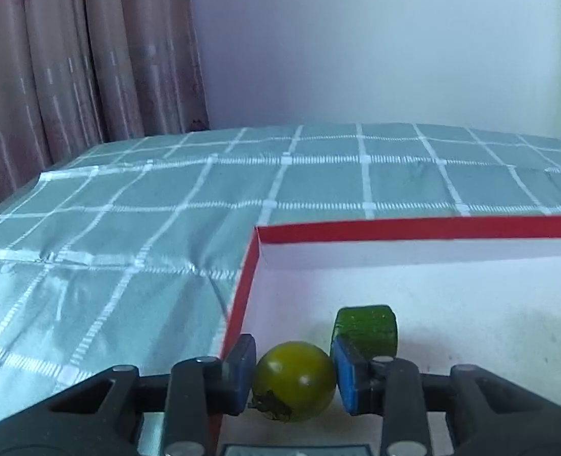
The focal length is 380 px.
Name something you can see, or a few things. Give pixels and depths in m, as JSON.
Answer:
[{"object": "red tray", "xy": [435, 230], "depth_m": 0.243}, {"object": "green tomato", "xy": [296, 380], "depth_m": 0.129}, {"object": "green checked cloth", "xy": [104, 244], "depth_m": 0.317}]

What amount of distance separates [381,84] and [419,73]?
0.388ft

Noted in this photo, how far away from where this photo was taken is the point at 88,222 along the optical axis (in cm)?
35.8

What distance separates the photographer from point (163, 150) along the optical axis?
0.545m

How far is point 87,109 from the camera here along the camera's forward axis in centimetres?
82.3

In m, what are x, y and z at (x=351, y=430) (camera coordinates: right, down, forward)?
(0.032, 0.091, 0.151)

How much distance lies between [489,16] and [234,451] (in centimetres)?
111.3

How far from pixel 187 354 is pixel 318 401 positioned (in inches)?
3.89

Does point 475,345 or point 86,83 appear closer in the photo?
point 475,345

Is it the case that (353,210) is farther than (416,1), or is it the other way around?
(416,1)

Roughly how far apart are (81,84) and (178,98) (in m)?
0.424

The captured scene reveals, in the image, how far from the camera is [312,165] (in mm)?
427

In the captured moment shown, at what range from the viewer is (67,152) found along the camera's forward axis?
2.535 ft

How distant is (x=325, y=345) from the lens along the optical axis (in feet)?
0.650

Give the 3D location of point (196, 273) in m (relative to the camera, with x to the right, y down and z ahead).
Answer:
(-0.061, 0.032, 0.268)

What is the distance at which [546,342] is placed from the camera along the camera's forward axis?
0.174 m

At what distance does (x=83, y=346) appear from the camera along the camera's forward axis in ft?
0.688

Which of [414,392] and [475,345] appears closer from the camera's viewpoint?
[414,392]
